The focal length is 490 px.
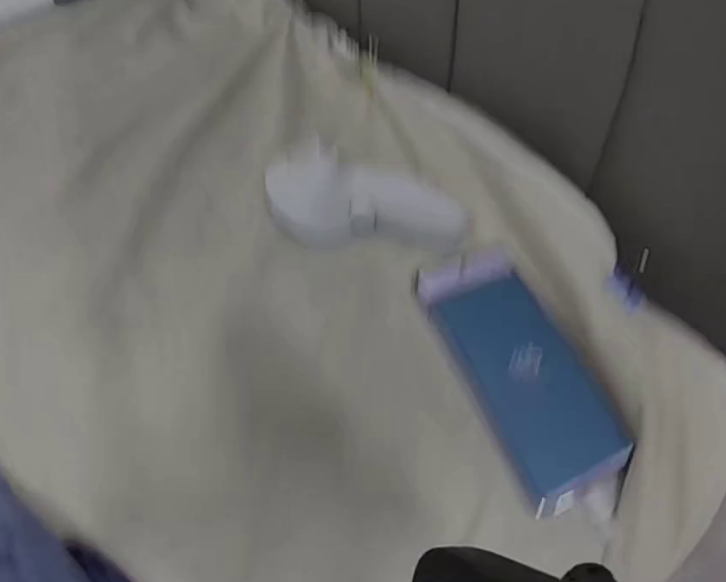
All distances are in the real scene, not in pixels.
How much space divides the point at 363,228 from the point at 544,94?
16.7 centimetres

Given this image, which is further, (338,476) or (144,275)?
(144,275)

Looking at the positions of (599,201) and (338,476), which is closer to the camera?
(338,476)

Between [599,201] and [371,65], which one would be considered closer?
[599,201]

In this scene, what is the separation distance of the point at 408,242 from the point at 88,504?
0.799 ft

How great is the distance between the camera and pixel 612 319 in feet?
0.879

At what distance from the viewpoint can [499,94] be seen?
0.371m

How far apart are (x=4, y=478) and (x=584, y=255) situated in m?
0.342

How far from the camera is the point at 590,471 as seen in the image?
230 millimetres

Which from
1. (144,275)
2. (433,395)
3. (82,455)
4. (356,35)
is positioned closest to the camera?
(82,455)

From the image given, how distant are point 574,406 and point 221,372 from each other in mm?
190

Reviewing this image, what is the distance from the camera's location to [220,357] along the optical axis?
9.67 inches

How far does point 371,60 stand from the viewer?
1.438 feet

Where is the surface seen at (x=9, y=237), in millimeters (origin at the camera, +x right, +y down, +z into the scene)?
(-243, -43, 279)

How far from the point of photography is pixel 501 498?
0.220 metres

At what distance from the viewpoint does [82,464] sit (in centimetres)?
19.4

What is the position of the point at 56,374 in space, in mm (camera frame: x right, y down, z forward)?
(-162, 44, 222)

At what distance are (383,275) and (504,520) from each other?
155 mm

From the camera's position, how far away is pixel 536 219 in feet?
1.003

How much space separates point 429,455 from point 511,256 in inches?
5.79

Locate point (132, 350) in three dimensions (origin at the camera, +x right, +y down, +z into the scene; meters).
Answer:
(-0.122, 0.032, 0.239)

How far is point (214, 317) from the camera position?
0.261m

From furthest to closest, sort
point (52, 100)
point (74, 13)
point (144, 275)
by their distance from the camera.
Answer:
point (74, 13)
point (52, 100)
point (144, 275)
